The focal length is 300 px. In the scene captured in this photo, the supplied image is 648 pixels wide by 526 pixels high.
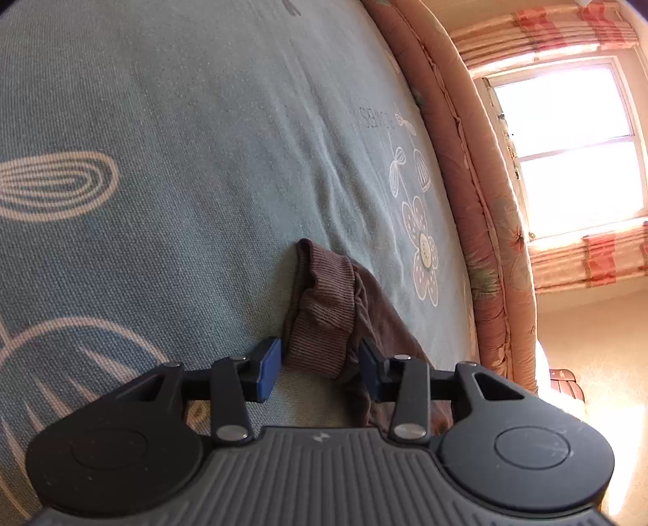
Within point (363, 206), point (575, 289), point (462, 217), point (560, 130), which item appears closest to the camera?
point (363, 206)

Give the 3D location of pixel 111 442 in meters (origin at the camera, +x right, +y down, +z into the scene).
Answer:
(-0.049, 0.039, 0.050)

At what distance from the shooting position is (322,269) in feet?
0.59

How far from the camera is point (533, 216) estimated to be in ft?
6.63

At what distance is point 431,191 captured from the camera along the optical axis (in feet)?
1.80

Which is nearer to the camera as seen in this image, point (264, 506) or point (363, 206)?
point (264, 506)

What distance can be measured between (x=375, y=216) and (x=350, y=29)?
0.38 m

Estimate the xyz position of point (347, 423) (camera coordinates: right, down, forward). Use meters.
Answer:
(0.019, 0.104, 0.193)

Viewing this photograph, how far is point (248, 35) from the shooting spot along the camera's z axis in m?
0.18

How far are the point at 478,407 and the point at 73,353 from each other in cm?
13.4

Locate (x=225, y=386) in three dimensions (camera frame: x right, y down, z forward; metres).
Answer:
(-0.028, 0.033, 0.081)

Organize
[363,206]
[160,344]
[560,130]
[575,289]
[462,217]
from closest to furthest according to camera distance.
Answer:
[160,344], [363,206], [462,217], [560,130], [575,289]

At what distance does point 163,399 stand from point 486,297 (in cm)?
96.6

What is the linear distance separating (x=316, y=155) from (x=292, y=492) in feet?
0.75

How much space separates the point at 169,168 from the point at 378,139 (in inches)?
11.31

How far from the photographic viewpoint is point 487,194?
75.9cm

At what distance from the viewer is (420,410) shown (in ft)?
0.23

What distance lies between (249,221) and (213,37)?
0.14 m

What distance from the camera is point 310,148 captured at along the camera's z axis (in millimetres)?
223

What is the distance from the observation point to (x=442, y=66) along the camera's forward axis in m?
0.68

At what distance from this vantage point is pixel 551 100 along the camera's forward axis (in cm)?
155.3

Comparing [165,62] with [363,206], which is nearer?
[165,62]
